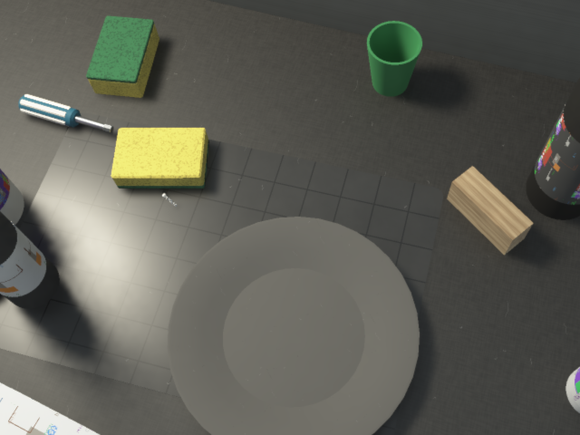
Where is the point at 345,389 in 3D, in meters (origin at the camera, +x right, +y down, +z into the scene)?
(0.058, 0.177, 0.715)

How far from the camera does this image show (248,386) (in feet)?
2.375

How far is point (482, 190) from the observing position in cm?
76.4

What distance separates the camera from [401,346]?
72.0 cm

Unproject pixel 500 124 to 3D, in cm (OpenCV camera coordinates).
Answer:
(25.9, -11.4, 84.7)

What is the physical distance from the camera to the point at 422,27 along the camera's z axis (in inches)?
39.62

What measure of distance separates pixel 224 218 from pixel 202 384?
0.196 meters

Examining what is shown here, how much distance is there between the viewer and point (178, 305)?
75.0 centimetres

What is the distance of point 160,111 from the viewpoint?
2.908 feet

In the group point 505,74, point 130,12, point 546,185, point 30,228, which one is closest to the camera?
point 546,185

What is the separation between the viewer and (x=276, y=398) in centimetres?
71.7

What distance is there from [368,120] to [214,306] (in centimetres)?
30.0

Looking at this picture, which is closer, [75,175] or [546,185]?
[546,185]

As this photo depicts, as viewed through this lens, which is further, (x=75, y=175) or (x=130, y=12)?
(x=130, y=12)

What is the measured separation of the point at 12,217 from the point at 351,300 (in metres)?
0.405

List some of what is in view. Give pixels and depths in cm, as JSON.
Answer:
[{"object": "sponge", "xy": [160, 158], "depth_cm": 82.1}, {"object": "screwdriver", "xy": [57, 112], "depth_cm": 86.5}]

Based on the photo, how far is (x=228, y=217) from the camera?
32.06 inches

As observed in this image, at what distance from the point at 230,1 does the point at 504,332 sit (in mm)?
669
